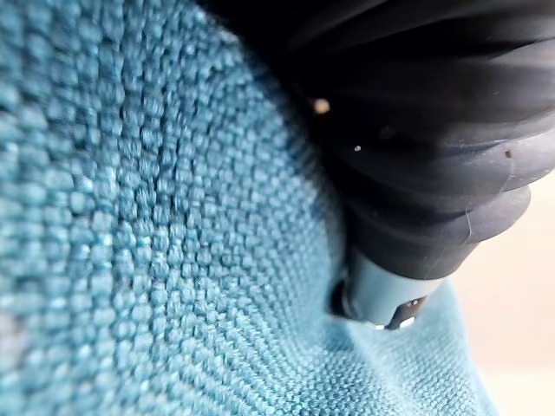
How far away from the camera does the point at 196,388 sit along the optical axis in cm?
6.0

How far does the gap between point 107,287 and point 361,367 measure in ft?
0.262

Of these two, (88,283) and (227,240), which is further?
(227,240)

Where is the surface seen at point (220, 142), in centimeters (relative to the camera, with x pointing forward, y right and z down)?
(6.1, -1.4, -1.8)

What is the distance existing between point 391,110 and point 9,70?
6.8 centimetres

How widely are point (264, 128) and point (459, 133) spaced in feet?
0.147

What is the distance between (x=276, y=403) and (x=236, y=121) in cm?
7.6

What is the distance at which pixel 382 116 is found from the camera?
6.7 centimetres

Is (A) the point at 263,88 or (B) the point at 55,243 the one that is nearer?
(B) the point at 55,243

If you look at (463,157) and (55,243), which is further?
(463,157)

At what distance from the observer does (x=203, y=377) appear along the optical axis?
0.061 m

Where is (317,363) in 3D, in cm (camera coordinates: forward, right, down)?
(8.6, 1.1, 4.4)

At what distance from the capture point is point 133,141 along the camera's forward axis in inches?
1.86

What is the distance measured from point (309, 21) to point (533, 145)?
59mm

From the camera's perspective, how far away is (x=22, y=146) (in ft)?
0.118

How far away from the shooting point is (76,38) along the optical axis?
39mm

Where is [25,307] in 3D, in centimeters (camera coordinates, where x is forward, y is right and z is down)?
(3.6, -3.5, 1.1)

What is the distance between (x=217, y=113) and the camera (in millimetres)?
60

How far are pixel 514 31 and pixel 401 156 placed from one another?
2.9cm

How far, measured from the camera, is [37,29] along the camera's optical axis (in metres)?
0.036

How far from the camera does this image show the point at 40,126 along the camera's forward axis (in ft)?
0.123
